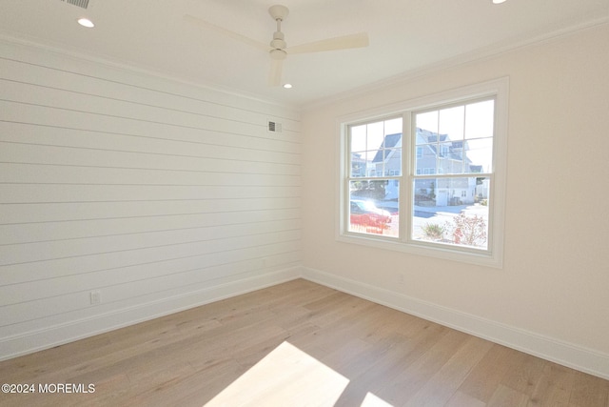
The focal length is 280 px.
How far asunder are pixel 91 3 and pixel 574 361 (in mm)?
4625

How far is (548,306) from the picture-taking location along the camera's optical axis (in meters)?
2.44

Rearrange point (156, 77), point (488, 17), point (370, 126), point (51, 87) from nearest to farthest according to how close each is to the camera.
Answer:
1. point (488, 17)
2. point (51, 87)
3. point (156, 77)
4. point (370, 126)

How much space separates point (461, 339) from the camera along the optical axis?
2760mm

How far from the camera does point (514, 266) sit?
261 centimetres

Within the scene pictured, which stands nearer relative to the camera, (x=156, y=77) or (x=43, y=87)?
(x=43, y=87)

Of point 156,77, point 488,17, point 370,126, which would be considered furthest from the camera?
point 370,126

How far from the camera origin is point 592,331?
225 centimetres

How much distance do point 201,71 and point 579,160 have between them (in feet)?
12.0

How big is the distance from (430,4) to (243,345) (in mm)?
3215

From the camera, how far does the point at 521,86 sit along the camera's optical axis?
2523mm

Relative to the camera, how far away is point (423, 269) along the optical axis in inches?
128

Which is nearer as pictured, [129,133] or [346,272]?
[129,133]

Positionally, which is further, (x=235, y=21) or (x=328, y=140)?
(x=328, y=140)

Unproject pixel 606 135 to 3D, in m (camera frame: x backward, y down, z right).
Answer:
(-2.15, -0.51, 2.30)

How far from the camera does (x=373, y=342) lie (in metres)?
2.73

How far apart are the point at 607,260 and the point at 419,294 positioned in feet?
5.28

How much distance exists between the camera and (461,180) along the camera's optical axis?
300cm

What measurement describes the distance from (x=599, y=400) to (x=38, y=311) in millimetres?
4539

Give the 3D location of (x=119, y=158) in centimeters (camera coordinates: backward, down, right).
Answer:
(-297, -47, -194)

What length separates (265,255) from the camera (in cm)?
427

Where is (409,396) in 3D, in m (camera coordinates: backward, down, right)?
(-2.04, 1.38, 0.76)

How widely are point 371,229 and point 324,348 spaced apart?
1.76 m
